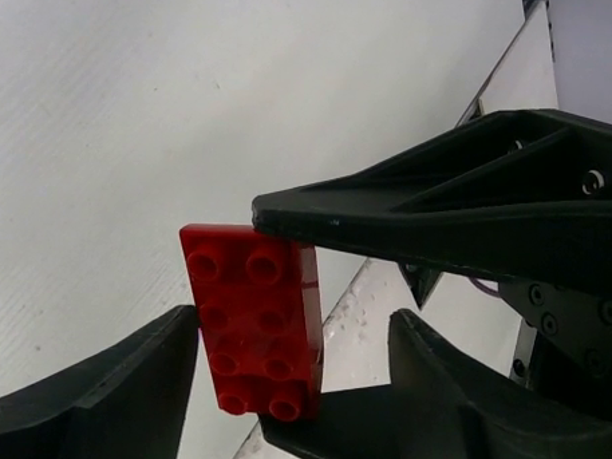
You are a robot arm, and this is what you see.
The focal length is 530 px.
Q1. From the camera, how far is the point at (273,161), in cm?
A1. The camera is 37.6 centimetres from the point at (273,161).

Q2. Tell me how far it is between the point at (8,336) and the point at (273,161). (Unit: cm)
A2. Somewhere around 20.0 centimetres.

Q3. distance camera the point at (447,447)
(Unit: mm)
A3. Estimated at 84 millimetres.

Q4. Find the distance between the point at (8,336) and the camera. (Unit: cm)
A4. Roughly 26.3 centimetres from the viewpoint.

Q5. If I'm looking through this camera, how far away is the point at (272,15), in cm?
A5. I'd estimate 35.0 centimetres.

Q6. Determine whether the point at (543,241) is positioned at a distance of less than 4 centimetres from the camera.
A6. No.

